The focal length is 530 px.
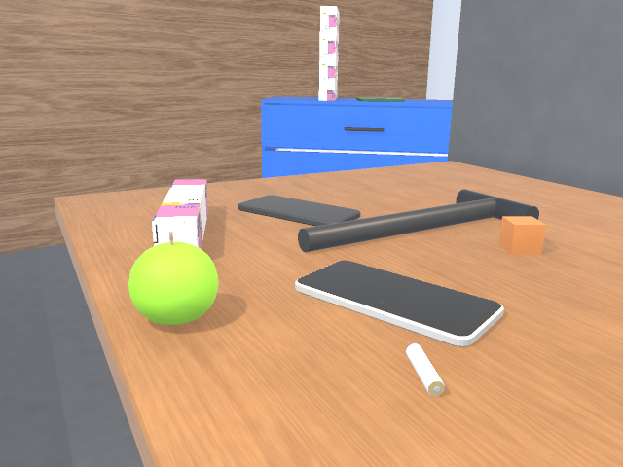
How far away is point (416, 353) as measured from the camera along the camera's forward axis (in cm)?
33.2

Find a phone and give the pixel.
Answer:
(298, 210)

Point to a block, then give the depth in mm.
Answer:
[522, 235], 538 mm

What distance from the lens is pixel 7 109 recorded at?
2.349m

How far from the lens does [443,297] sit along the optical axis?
16.54 inches

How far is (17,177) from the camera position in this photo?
7.999 ft

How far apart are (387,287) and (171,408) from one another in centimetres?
20.8

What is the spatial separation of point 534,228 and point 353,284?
0.715ft

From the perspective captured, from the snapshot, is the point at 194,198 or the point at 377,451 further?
the point at 194,198

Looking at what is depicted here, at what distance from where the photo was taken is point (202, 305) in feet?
1.221

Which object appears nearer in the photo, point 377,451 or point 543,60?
point 377,451

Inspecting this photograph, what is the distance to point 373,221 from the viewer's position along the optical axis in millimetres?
572

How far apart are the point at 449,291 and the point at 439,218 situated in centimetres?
19.9

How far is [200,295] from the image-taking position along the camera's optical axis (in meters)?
0.367

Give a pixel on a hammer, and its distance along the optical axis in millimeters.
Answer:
(413,221), 596 millimeters

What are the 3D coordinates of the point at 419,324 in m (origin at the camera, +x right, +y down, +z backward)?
(0.076, 0.065, -0.376)

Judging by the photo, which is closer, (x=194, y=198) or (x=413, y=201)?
(x=194, y=198)

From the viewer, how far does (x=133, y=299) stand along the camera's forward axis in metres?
0.367

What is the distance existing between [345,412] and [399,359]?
68 millimetres

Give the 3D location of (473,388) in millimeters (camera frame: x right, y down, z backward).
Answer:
(96, 92, -314)
